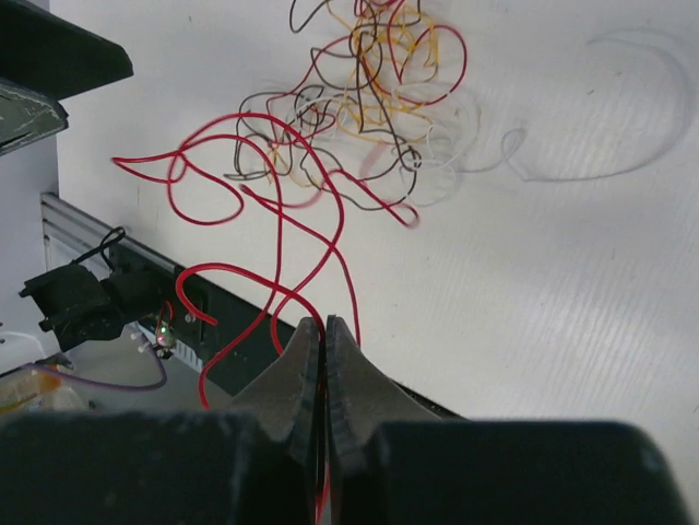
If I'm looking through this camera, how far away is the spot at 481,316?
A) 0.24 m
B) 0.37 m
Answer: B
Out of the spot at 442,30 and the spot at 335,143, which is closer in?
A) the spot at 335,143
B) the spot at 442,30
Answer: B
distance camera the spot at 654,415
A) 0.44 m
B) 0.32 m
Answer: B
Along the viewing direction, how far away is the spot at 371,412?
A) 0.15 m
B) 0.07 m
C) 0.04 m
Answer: B
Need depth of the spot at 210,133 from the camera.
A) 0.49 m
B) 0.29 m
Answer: A
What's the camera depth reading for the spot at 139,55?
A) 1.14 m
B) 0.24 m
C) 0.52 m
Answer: C
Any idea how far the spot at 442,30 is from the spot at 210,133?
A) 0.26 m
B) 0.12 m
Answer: A
